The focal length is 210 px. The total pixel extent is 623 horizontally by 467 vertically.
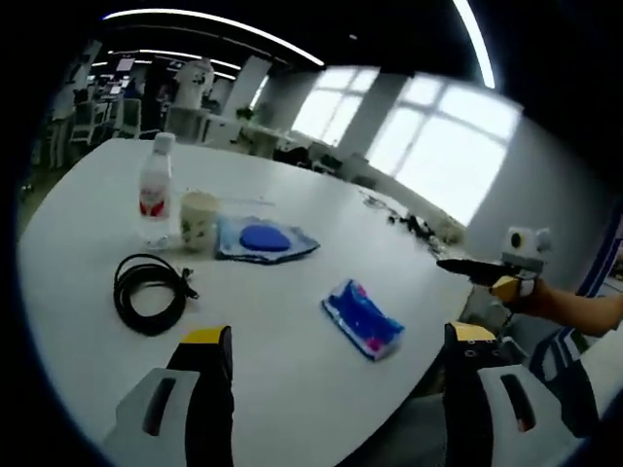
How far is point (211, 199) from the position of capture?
29.3cm

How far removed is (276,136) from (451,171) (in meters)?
2.58

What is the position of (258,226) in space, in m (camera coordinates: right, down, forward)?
(-0.159, -0.030, 0.421)

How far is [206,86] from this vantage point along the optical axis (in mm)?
1584

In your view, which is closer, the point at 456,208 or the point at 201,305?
the point at 201,305

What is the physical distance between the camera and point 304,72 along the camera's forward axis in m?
3.96

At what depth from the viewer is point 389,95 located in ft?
8.23

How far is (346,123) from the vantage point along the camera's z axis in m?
3.09

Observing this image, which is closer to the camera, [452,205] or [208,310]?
[208,310]

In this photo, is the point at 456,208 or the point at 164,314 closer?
the point at 164,314

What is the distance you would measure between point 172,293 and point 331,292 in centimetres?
27.0

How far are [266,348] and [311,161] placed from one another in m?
2.70

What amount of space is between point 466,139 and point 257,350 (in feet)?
8.80

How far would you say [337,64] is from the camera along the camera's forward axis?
323.9 centimetres

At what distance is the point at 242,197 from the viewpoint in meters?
0.54

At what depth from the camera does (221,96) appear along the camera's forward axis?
3749 mm

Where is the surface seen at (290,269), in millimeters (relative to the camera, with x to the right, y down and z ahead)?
(-79, 54, 380)

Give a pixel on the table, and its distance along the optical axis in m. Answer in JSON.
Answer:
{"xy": [292, 389], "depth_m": 0.186}
